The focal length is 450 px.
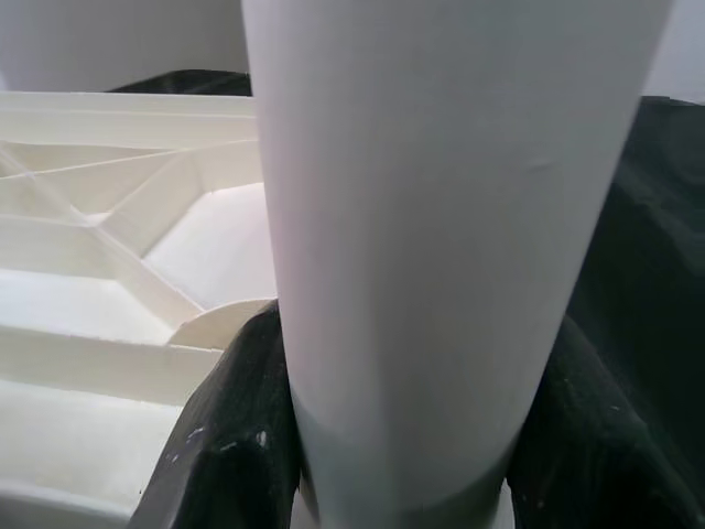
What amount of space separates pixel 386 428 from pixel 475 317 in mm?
18

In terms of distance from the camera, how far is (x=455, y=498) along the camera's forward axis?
6.2 centimetres

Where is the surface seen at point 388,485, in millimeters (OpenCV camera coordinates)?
(5, 31, 61)

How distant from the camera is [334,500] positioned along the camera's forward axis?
0.215 ft

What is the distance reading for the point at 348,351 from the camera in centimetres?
5.4

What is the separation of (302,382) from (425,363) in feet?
0.058

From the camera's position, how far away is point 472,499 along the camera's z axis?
0.064 meters

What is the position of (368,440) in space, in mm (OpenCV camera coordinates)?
(2, 24, 58)

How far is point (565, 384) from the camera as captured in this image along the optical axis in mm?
59

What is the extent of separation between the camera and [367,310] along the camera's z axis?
52mm

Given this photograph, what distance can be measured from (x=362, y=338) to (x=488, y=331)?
0.015 metres

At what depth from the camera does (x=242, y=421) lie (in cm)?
5.6

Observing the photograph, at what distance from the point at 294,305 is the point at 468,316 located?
0.85 inches

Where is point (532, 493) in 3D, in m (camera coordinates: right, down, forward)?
(0.025, 0.033, 0.062)

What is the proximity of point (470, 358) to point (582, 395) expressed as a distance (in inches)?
0.70

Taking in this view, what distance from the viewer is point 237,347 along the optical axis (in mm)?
68

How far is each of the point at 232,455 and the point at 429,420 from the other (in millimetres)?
25

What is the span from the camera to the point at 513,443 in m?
0.064
